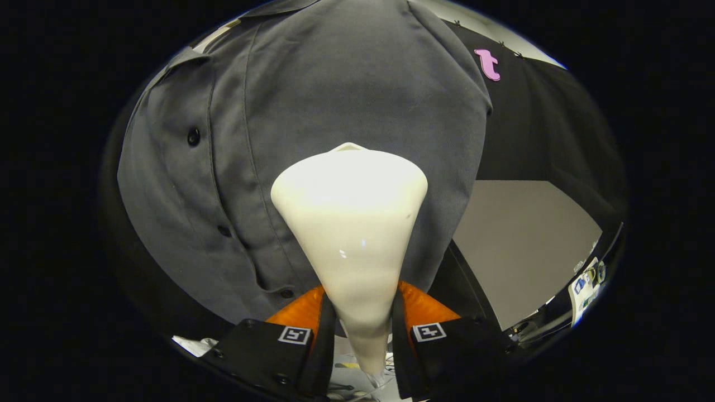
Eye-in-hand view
Q: depth from camera for the spot at <419, 329>
(Unit: inches) Digits only.
A: 2.6
